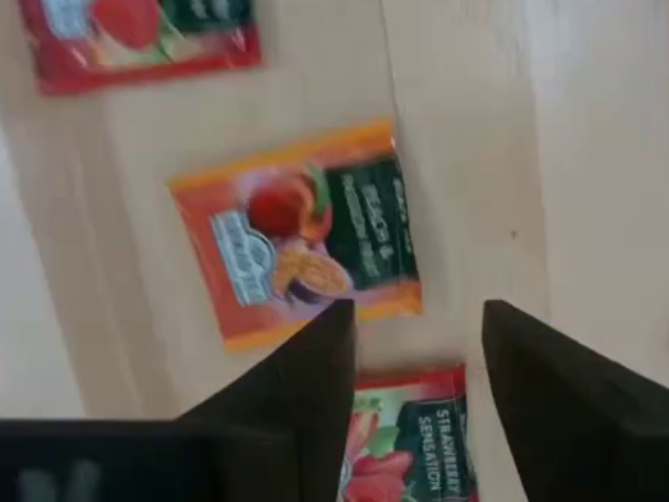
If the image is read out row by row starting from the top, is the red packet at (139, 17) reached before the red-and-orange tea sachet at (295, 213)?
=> yes
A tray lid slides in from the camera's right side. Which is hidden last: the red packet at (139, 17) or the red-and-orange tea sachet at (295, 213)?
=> the red packet
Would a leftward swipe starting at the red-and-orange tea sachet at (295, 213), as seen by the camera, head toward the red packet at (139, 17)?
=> yes
